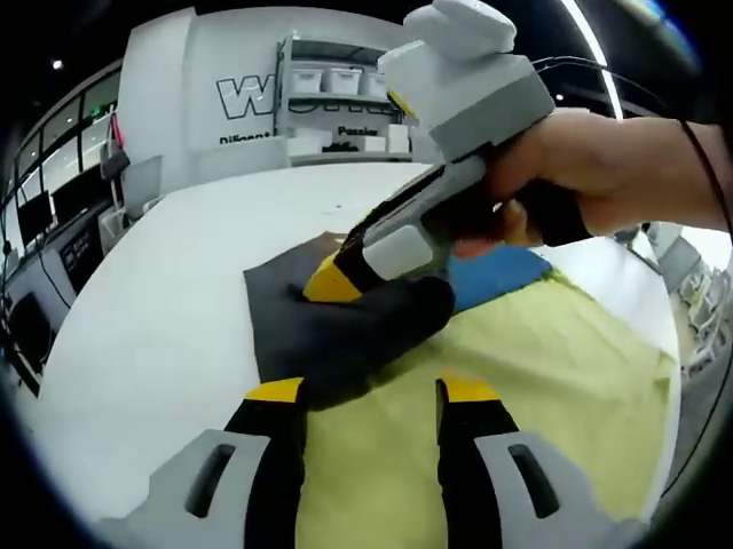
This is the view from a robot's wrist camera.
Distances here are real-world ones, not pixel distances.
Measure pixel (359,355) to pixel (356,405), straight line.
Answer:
32 millimetres.
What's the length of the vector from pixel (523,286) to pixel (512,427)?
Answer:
198 millimetres.
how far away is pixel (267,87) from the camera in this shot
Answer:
1730 millimetres.
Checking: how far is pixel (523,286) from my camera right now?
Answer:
220 millimetres.
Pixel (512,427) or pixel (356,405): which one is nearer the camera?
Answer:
Pixel (512,427).
